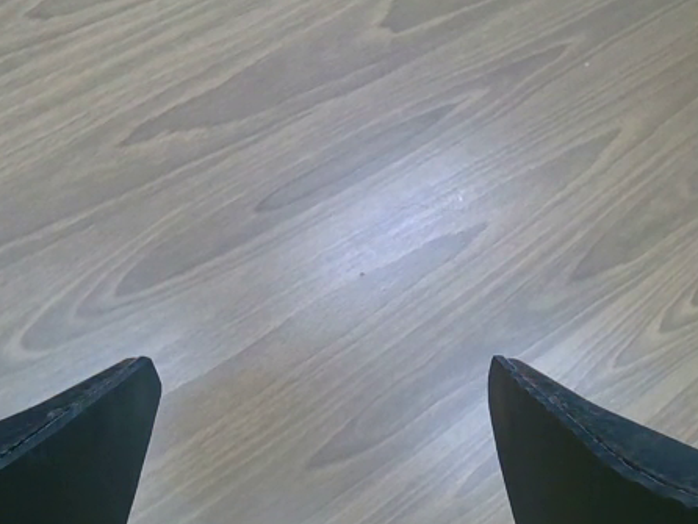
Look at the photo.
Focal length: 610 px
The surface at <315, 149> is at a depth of 39.3 centimeters.
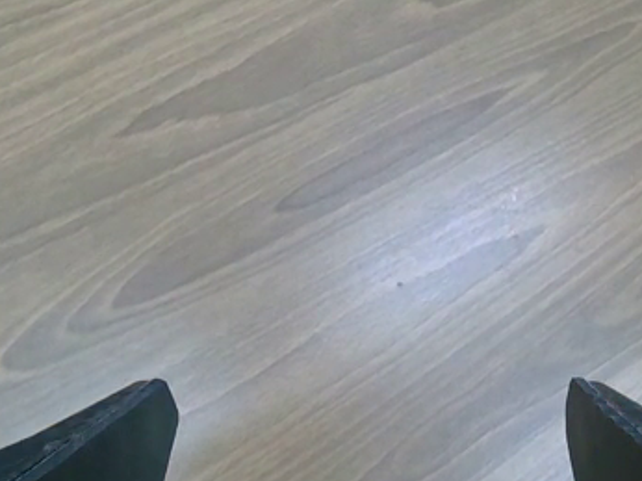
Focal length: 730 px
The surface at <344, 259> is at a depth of 38.9 centimeters.
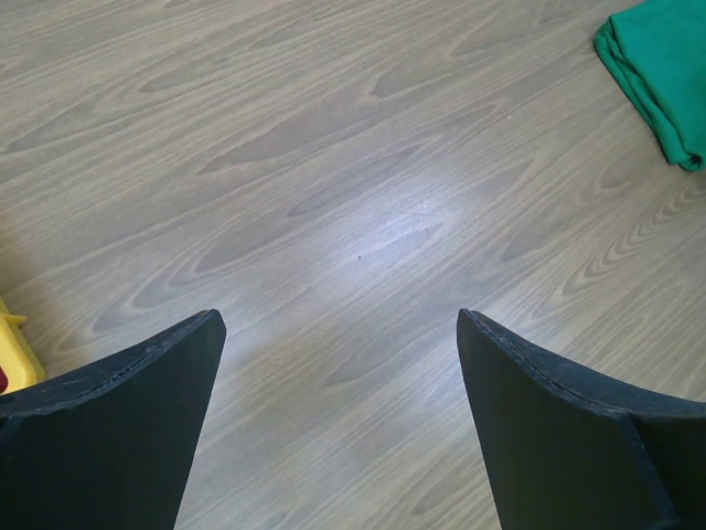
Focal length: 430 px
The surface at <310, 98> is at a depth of 42.4 centimeters.
